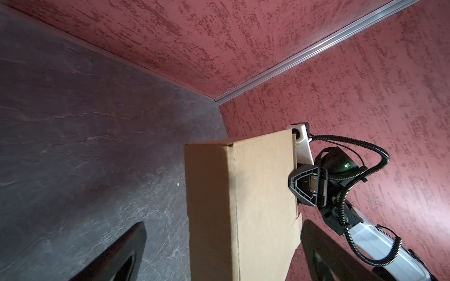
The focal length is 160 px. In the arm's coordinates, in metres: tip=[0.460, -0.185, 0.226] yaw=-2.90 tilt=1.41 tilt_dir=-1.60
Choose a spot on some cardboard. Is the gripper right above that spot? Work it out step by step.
Cardboard: at (246, 223)
Where the gripper would land: (51, 269)
Gap right in the picture ≈ 0.024 m
Gap up in the picture ≈ 0.010 m
Picture right, in the arm's axes = (cos(yaw), sin(yaw)) = (cos(-2.90), sin(-2.90)) = (-0.971, -0.239)
Picture up, in the arm's axes = (-sin(yaw), cos(yaw)) = (0.239, -0.971)
Move = gap right * picture right + gap up * picture up = 0.024 * (-0.971, -0.239) + 0.010 * (0.239, -0.971) = (-0.021, -0.015) m
Goal = tip + move = (0.460, -0.185) + (-0.021, -0.015) = (0.439, -0.200) m
Length of the move = sqrt((-0.021)^2 + (-0.015)^2) = 0.026 m
Lined up (within 0.02 m)? 0.026 >= 0.02, so no
